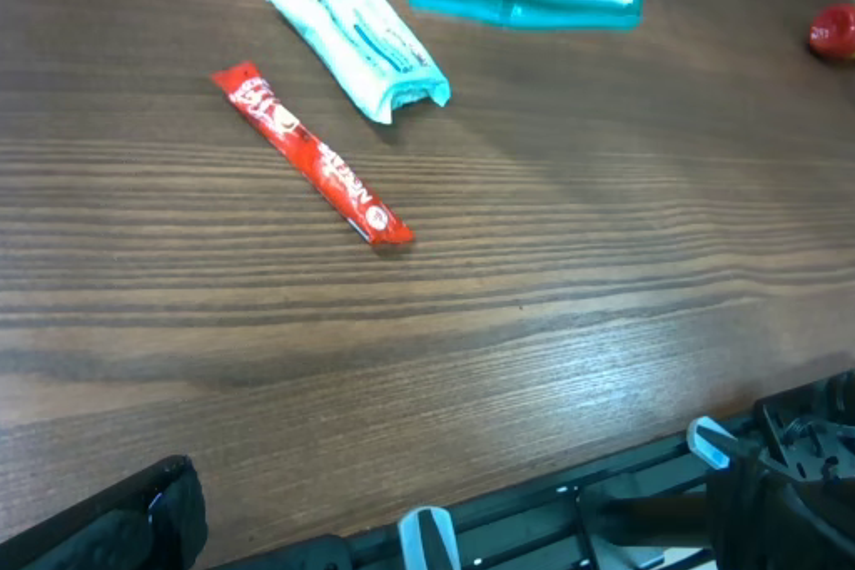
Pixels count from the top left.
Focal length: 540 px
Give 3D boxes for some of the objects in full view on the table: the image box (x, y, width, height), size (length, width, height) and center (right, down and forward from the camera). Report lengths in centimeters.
1. red stick packet: [212, 62, 202, 182], [15.3, 2.5, 1.8], [-7.2, -7.6, 34.3] cm

